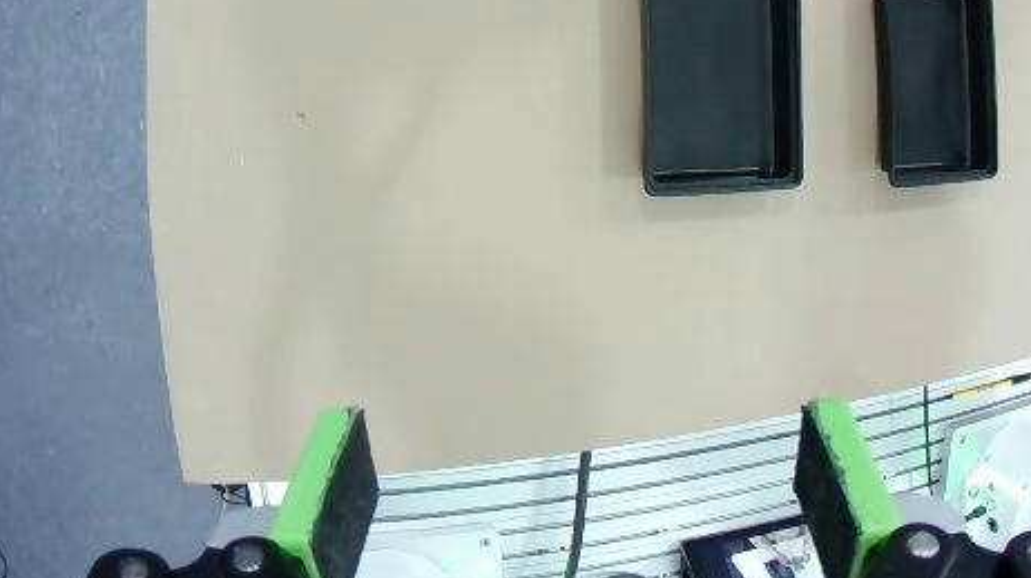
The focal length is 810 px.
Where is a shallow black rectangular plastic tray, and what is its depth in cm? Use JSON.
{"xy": [721, 7], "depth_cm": 63.5}
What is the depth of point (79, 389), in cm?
127.9
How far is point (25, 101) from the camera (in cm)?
121.0
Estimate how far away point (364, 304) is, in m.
0.57
